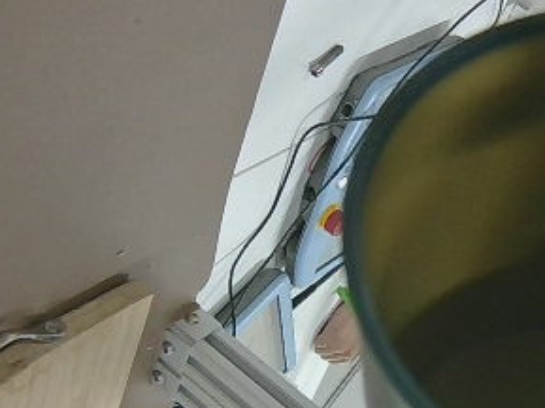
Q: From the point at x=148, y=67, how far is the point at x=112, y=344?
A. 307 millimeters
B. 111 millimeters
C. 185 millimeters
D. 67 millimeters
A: C
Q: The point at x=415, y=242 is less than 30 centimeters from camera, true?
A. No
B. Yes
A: B
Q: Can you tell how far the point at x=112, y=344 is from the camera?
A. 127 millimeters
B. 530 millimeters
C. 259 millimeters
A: B
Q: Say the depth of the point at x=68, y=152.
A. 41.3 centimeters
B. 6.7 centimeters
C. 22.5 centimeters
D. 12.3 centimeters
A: A
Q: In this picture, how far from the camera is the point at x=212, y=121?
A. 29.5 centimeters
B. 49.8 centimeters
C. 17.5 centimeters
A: B
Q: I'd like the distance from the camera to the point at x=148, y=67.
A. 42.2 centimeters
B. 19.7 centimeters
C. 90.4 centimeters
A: A
